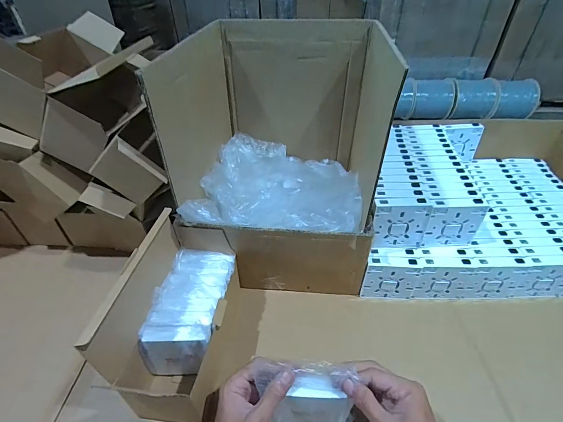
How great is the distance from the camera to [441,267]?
497 mm

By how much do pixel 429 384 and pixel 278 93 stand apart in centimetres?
57.1

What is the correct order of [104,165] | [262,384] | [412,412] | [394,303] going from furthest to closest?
[394,303] > [104,165] > [262,384] > [412,412]

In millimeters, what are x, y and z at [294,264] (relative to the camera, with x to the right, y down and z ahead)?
(21, 88, 512)

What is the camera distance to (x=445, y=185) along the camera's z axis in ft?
1.688

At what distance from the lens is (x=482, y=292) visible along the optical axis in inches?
21.16

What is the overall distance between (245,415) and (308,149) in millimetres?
530

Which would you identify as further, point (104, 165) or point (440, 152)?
point (440, 152)

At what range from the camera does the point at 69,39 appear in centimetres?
60.4

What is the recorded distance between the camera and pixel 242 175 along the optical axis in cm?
60.3

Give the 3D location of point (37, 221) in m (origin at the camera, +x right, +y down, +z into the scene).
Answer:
(-0.446, 0.019, 0.568)

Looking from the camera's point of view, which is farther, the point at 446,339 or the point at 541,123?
the point at 541,123

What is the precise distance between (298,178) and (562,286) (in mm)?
491

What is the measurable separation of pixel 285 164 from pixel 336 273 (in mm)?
261

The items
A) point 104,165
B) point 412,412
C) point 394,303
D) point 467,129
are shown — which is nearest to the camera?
point 412,412

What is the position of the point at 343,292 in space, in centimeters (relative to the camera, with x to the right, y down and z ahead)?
(10.9, 14.5, 55.0)

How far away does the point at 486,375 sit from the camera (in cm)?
44.3

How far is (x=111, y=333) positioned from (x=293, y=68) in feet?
1.763

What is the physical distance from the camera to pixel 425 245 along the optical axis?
526 millimetres

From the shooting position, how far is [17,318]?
52.1 cm

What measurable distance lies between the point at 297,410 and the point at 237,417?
91 millimetres

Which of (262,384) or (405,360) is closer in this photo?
(262,384)

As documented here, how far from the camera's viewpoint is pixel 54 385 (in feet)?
1.432
